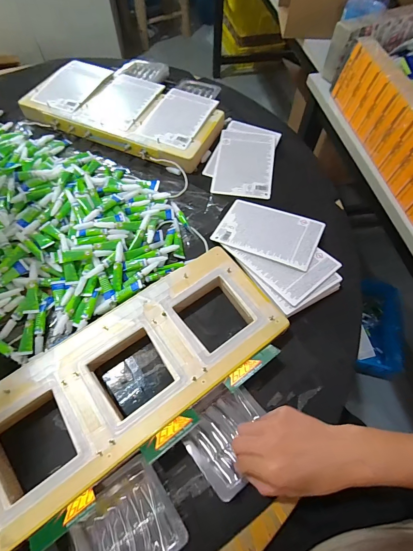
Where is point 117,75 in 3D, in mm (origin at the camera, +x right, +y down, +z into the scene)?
(-206, -463, 698)

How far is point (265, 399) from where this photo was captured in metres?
0.411

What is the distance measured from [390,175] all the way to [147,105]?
0.523 metres

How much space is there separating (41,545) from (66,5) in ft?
8.842

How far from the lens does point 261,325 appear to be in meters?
0.425

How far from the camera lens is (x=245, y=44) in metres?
2.088

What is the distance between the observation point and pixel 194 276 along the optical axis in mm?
457

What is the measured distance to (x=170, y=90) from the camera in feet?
2.217

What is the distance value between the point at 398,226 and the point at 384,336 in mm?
775

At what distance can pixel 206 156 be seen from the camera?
2.059 ft

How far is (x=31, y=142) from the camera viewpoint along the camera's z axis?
611 millimetres

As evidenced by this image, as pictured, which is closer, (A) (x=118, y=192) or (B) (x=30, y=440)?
(B) (x=30, y=440)

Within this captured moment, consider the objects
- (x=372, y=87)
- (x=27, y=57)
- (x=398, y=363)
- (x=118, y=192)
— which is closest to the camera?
(x=118, y=192)

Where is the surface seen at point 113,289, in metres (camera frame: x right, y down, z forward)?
(-0.145, 0.022, 0.469)

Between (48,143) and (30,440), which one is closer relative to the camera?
(30,440)

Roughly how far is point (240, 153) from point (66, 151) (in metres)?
0.367

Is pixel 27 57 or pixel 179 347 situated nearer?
pixel 179 347

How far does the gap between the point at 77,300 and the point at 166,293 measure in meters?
0.140

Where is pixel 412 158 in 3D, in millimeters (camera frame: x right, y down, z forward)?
(372, -211, 543)

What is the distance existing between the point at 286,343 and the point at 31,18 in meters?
2.654

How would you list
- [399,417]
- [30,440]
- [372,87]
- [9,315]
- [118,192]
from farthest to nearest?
[399,417], [372,87], [118,192], [9,315], [30,440]

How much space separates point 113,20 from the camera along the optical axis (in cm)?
201.1

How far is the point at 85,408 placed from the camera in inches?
14.45
